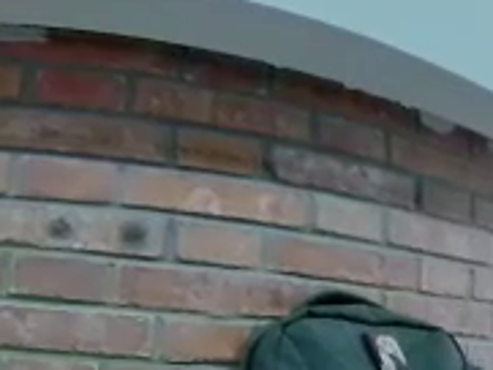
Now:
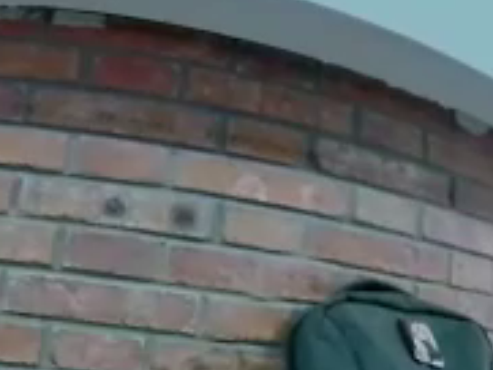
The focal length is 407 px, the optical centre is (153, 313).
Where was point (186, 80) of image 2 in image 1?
[132, 92]
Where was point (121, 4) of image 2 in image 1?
[67, 18]
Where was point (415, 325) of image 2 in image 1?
[381, 338]
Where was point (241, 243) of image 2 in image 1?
[195, 260]
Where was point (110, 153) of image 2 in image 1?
[55, 172]
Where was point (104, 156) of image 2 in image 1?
[49, 175]
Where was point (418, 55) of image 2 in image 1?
[373, 55]
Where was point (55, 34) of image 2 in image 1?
out of view
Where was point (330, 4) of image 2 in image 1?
[276, 4]
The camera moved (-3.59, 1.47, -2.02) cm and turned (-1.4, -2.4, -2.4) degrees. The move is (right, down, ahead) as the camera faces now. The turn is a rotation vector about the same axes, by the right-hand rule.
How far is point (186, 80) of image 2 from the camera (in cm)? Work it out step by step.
In image 1: (132, 92)
Lens distortion: too large to triangulate
Depth: about 47.3 cm
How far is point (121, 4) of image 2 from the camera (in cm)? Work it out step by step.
In image 1: (67, 18)
Lens distortion: too large to triangulate
Depth: about 39.7 cm
